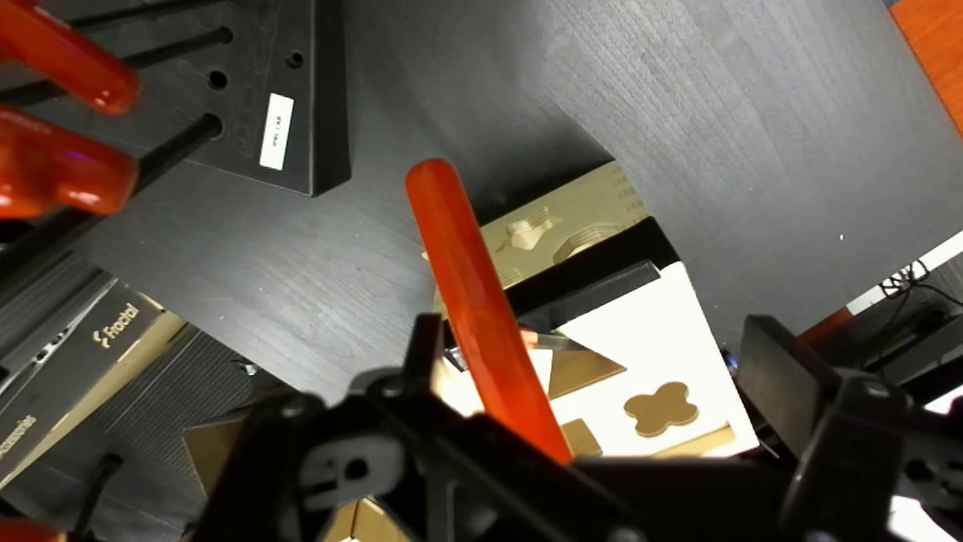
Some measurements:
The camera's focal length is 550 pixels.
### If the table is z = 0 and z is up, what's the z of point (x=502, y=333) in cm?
Its height is 23.1cm.

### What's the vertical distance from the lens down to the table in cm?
It's 36.9cm up.

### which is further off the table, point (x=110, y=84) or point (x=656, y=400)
Point (x=110, y=84) is higher.

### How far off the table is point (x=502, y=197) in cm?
Its height is 0.0cm.

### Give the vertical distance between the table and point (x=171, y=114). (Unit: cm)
It's 3.9cm up.

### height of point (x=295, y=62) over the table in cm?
Its height is 3.2cm.

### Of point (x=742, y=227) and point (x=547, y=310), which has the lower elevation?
It's point (x=742, y=227).

